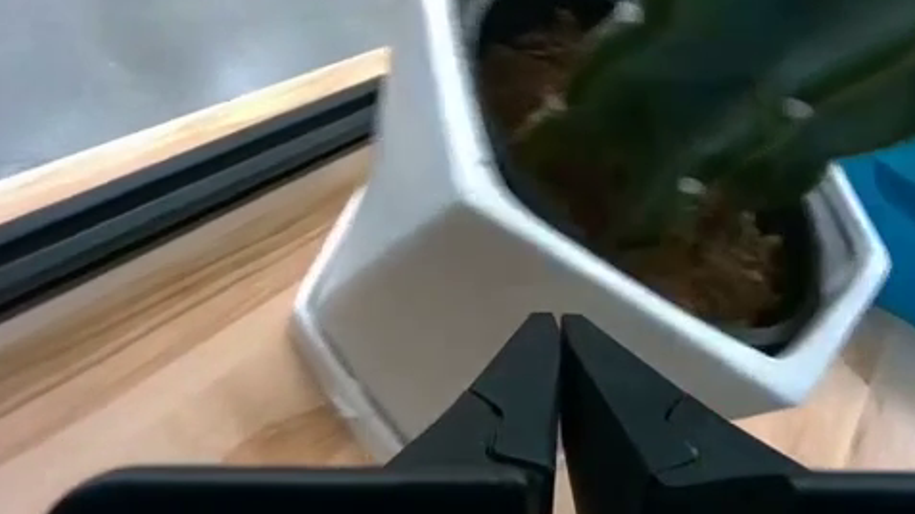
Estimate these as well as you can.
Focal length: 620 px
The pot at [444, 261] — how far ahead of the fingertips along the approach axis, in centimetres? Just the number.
2.0
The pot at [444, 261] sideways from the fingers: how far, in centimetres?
2.4 to the left
